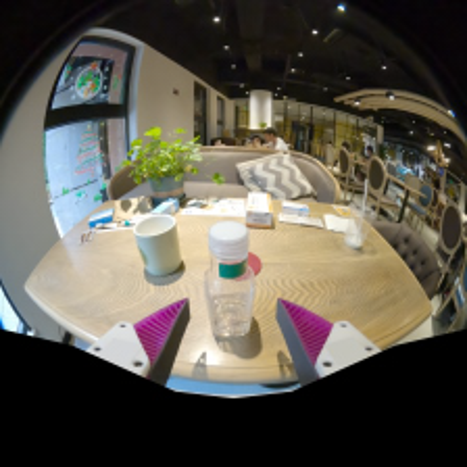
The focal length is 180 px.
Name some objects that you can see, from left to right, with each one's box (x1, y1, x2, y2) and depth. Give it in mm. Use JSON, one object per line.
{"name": "beige sofa", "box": [108, 146, 340, 204], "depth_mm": 1513}
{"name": "green potted plant", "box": [121, 127, 225, 200], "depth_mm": 531}
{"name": "white ceramic cup", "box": [133, 215, 181, 275], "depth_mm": 292}
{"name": "clear plastic bottle", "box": [204, 221, 254, 338], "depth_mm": 186}
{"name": "white tissue box", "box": [246, 192, 273, 227], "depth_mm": 487}
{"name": "red round coaster", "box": [248, 252, 263, 275], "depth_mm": 385}
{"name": "chevron patterned pillow", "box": [248, 154, 317, 200], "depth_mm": 1276}
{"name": "white cylindrical lamp", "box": [248, 90, 273, 129], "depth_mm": 4214}

